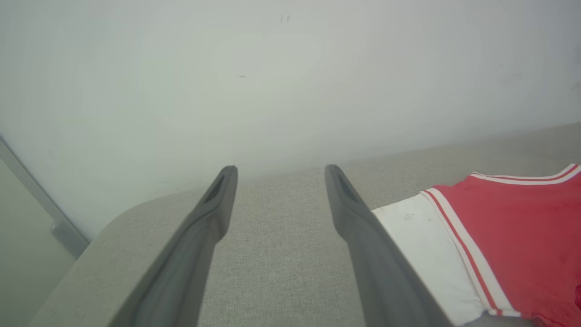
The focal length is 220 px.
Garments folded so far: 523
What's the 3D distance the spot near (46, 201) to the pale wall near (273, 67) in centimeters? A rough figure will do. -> 71 cm
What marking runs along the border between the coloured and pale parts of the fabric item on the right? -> stripes
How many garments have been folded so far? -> 523 garments
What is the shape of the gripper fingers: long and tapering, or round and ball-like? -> long and tapering
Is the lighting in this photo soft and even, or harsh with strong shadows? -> soft and even
